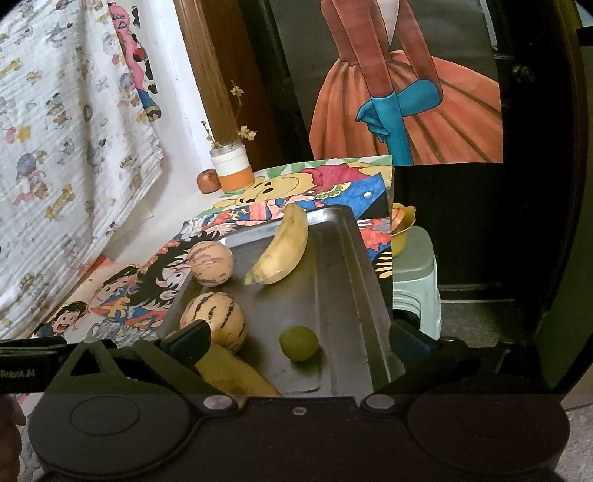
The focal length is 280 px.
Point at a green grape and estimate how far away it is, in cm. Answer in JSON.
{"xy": [298, 343], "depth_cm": 17.9}
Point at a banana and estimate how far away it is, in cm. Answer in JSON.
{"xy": [281, 252], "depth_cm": 27.2}
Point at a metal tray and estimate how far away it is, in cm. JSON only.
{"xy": [344, 259], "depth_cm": 27.3}
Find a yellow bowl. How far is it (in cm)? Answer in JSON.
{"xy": [405, 223], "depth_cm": 66.0}
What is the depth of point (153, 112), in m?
0.54
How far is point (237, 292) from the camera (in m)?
0.28
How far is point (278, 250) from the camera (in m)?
0.27
